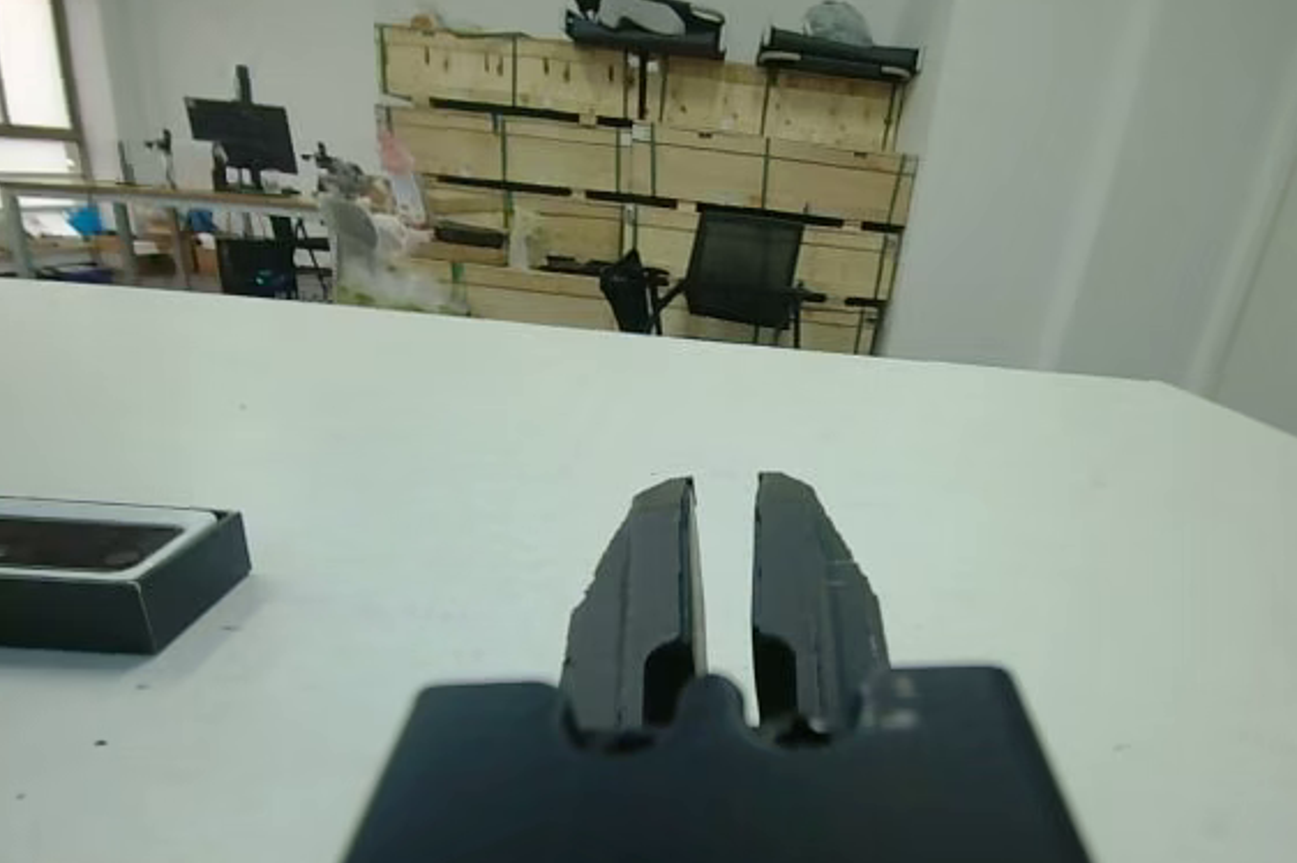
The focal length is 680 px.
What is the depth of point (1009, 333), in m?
2.745
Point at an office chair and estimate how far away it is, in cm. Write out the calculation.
Pixel: (741, 280)
Edge pixels: (735, 322), (765, 213)
Apparent size = √((765 - 735)² + (322 - 213)²) = 113 px
True size ≈ 40.9 cm
Depth = focal length · true size / apparent size = 680 · 40.9 / 113 = 246.1 cm
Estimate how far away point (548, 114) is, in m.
2.755
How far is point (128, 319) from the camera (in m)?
0.573
